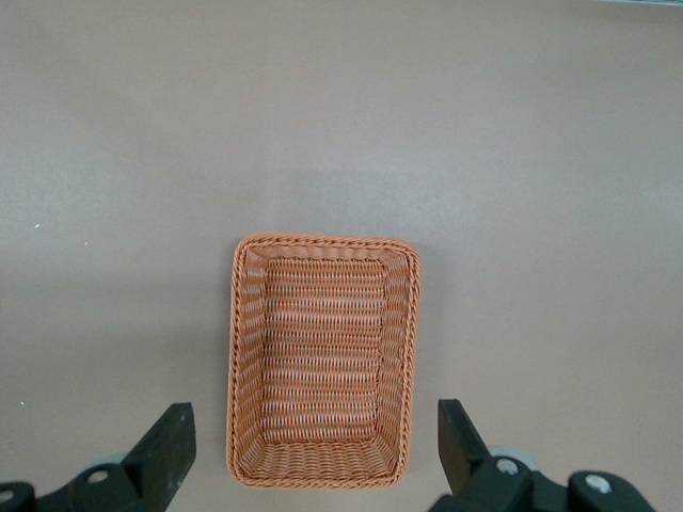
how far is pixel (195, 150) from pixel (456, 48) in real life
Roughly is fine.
0.40 m.

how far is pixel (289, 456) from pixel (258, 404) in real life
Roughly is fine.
0.08 m.

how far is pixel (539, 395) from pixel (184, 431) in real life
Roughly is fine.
0.61 m.

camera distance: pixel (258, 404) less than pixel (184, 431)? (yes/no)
No.

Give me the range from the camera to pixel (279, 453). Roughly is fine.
0.59 m.

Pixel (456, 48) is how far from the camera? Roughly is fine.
0.59 m.

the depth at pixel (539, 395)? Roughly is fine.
0.62 m.

